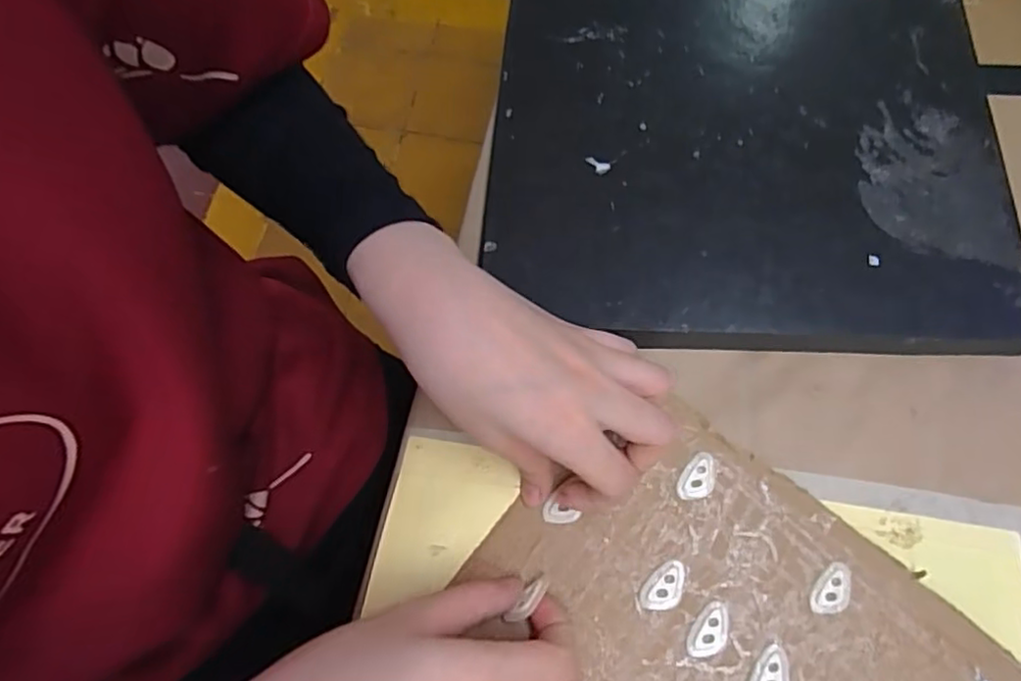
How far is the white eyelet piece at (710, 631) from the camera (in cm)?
29.6
